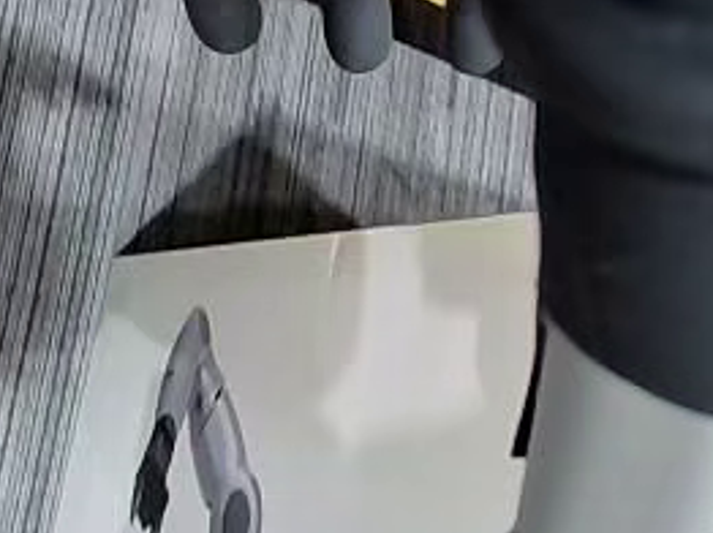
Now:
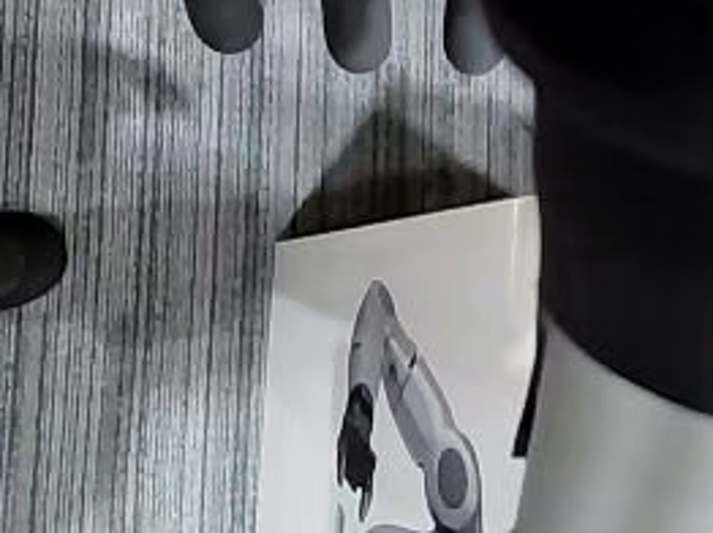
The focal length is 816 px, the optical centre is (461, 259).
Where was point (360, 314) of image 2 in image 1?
[178, 340]
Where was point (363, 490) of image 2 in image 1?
[151, 529]
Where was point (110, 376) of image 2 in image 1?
out of view
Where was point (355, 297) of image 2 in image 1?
[177, 322]
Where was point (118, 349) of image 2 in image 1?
out of view
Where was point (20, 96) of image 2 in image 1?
out of view
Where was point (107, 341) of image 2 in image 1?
out of view
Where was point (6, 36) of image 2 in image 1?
out of view
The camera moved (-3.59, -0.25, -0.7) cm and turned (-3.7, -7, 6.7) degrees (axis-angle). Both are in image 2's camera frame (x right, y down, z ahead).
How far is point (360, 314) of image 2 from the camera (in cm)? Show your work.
Same point in image 1: (178, 340)
Lens distortion: small
With the camera's turn undone = (178, 340) rotated by (3.7, 7, -6.7) degrees = (294, 311)
Shift in x = 294 - 360 = -66 px
Pixels from centre = 294 - 461 = -167 px
Depth = (focal length * move right - pixels from centre * move ahead) / shift = (816 * (-3.59) - (-167) * (-0.7)) / (-66) = (-2929.44 - 116.9) / (-66) = -3046.34 / (-66) = 46.2 cm
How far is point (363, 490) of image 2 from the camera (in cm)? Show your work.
Same point in image 1: (151, 529)
Lens distortion: small
With the camera's turn undone = (151, 529) rotated by (3.7, 7, -6.7) degrees = (294, 490)
Shift in x = 294 - 363 = -69 px
Pixels from centre = 294 - 461 = -167 px
Depth = (focal length * move right - pixels from centre * move ahead) / shift = (816 * (-3.59) - (-167) * (-0.7)) / (-69) = (-2929.44 - 116.9) / (-69) = -3046.34 / (-69) = 44.1 cm
